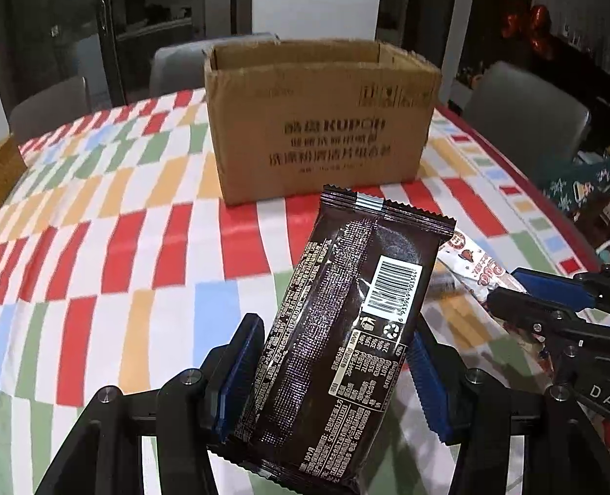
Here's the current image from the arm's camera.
### Tell me how far it is between the bench at <92, 252> and the dark packet at <345, 330>.
Options: 30.7 cm | 60.0 cm | 117.5 cm | 15.7 cm
30.7 cm

### Between the spot at <536, 287> and the spot at <367, 207>, how far is it?
Options: 20.0 cm | 11.8 cm
11.8 cm

### distance camera the dark packet at <345, 330>
Options: 16.5 cm | 41.8 cm | 26.3 cm | 10.4 cm
10.4 cm

### depth from camera for the bench at <92, 252>
Options: 27.5 cm | 57.0 cm
27.5 cm

### What distance is the spot at <208, 419> from the camera at?
Options: 3.9 cm | 6.7 cm | 2.3 cm | 1.4 cm
6.7 cm

### So how far away from us is the spot at <274, 487> in this picture?
Options: 14.6 cm | 6.9 cm
14.6 cm

